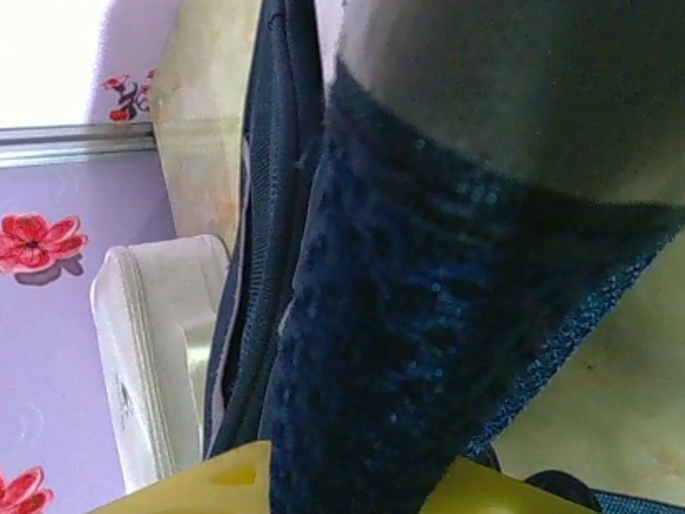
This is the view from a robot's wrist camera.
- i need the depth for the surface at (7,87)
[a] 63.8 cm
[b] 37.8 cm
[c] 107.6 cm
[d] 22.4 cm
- a
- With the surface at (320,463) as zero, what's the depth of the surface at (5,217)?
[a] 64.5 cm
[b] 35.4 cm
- a
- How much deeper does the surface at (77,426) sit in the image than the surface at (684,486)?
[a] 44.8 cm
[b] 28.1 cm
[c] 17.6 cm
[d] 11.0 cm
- a
